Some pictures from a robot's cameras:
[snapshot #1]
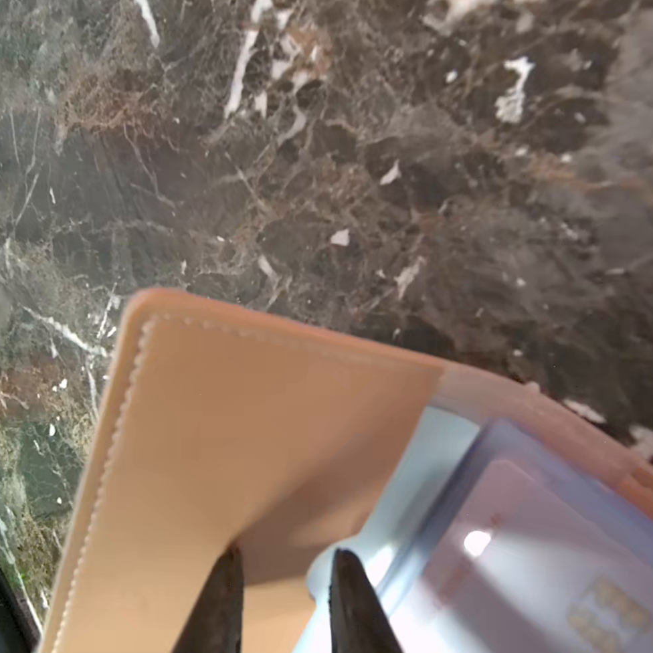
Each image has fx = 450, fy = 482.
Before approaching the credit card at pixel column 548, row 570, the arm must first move 5.4 centimetres to the right and 0.6 centimetres up.
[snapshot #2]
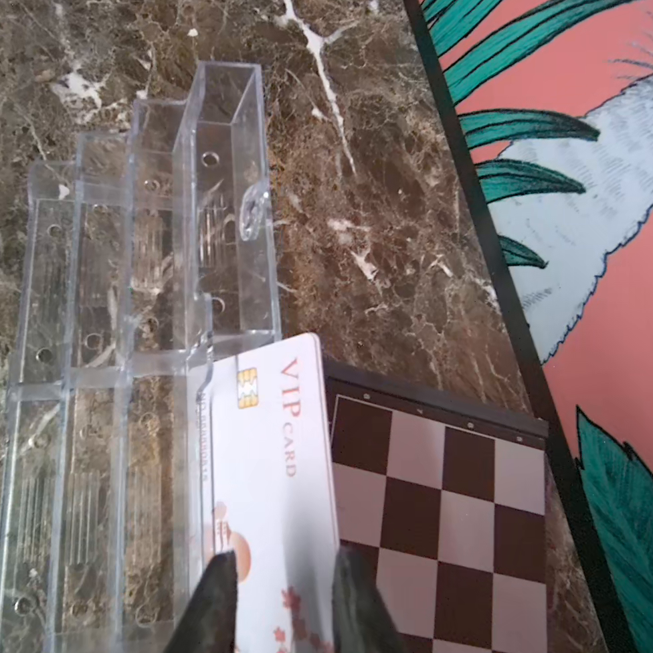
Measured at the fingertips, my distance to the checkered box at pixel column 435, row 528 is 12.9 centimetres.
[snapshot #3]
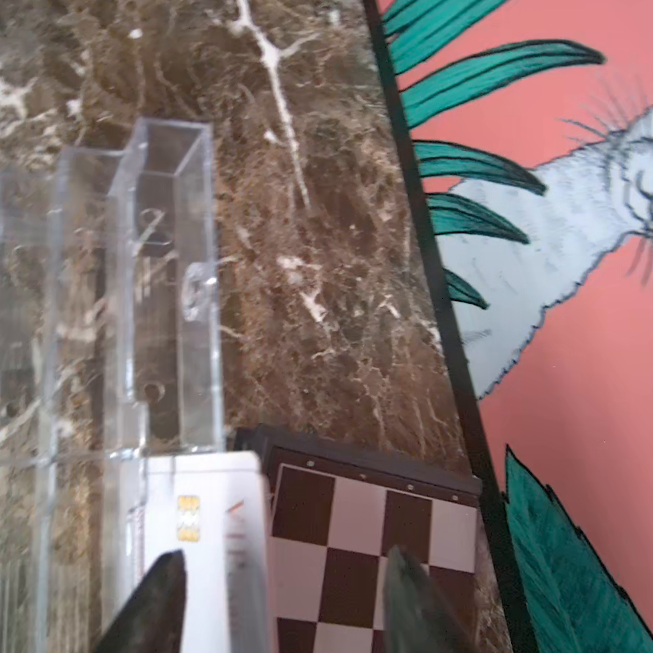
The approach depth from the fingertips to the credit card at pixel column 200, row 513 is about 2.9 centimetres.
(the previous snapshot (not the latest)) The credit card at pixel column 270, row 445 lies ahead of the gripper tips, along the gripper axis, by 4.1 centimetres.
